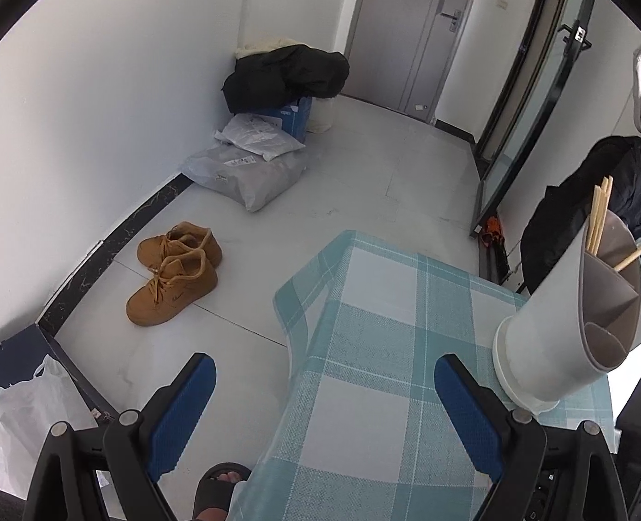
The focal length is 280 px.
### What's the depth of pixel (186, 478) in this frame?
41 cm

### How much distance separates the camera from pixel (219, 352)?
61 cm

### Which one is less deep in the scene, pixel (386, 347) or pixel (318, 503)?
pixel (318, 503)

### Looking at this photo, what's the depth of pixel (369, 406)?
19 cm

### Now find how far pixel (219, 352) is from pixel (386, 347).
51 cm

